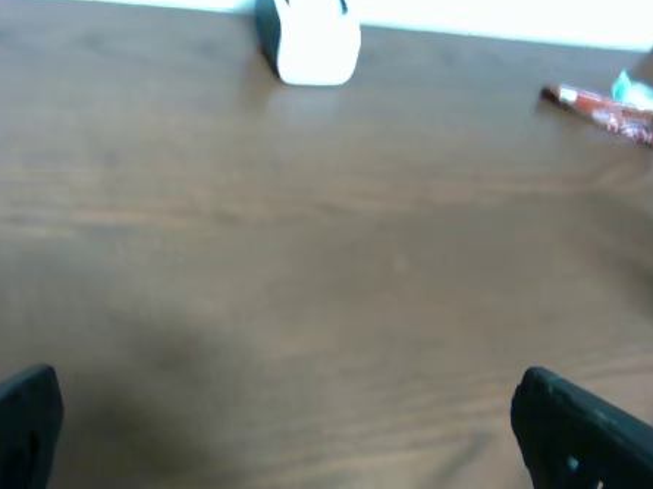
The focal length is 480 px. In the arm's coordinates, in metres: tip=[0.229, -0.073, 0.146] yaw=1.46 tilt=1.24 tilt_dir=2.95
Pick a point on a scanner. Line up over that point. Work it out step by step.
Scanner: at (310, 34)
Going straight down, the gripper lands: below the image
Offset right in the image ≈ 0.047 m
Offset up in the image ≈ 0.408 m
Image right, in the arm's axes = (cos(yaw), sin(yaw)) = (cos(1.46), sin(1.46)) = (0.111, 0.994)
Image up, in the arm's axes = (-sin(yaw), cos(yaw)) = (-0.994, 0.111)
Move = offset right × image right + offset up × image up = 0.047 × (0.111, 0.994) + 0.408 × (-0.994, 0.111) = (-0.400, 0.092) m
New position = tip + move = (0.229, -0.073) + (-0.400, 0.092) = (-0.171, 0.019) m
Distance to move = √((-0.400)² + 0.092²) = 0.410 m
Lined up before the move (within 0.02 m)? 0.410 ≥ 0.02, so no
